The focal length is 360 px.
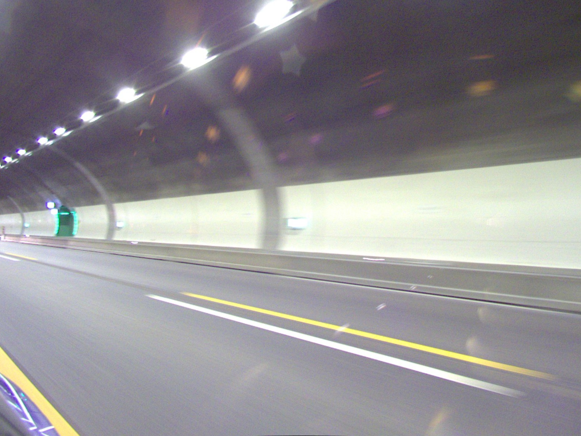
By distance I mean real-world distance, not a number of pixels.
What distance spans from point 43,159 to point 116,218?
28.0ft

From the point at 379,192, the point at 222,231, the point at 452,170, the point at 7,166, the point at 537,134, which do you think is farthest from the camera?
the point at 7,166

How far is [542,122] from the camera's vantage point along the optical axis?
9.70 m

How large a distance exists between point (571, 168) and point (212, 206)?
17103 mm

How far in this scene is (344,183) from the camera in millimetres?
14880

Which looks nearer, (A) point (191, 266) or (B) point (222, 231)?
(A) point (191, 266)

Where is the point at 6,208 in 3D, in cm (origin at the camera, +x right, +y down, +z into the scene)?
(-4263, -146, 5625)

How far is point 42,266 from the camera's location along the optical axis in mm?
12139

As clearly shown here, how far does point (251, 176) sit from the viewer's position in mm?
18421

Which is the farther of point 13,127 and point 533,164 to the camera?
point 13,127

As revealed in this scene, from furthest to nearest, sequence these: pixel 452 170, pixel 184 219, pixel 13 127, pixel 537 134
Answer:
pixel 13 127, pixel 184 219, pixel 452 170, pixel 537 134

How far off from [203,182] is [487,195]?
15273 mm

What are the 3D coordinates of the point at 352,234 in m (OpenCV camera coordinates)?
(2.55, 0.66, 14.68)

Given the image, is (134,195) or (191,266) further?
(134,195)

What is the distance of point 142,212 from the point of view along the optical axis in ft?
91.2

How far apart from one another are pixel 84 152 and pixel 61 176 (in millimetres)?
9163

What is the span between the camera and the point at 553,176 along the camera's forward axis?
10025 millimetres

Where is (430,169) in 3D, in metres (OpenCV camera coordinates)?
(4.84, -1.63, 12.29)

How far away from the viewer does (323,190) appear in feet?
51.5

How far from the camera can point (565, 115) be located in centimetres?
929

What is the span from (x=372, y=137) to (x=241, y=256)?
6351 millimetres

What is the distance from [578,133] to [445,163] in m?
3.62

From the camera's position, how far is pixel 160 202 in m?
25.6
